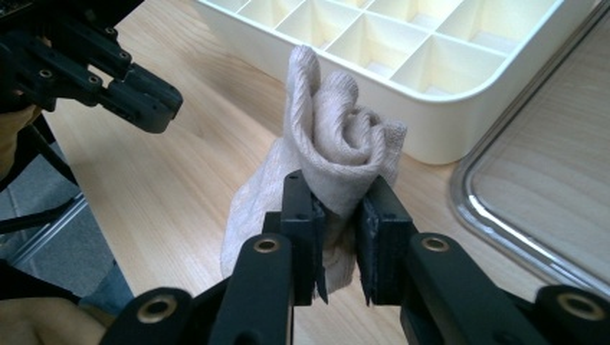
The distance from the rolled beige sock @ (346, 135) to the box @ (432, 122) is 98 mm.
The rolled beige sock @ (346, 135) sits 82 mm from the camera.
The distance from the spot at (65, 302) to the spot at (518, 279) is 376 mm.
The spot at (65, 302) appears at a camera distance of 299 mm.
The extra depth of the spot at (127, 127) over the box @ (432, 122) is 181 mm.
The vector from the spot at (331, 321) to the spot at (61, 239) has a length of 1469 mm.
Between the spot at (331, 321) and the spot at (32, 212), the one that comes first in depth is the spot at (331, 321).
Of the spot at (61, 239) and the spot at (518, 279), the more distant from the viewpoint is the spot at (61, 239).
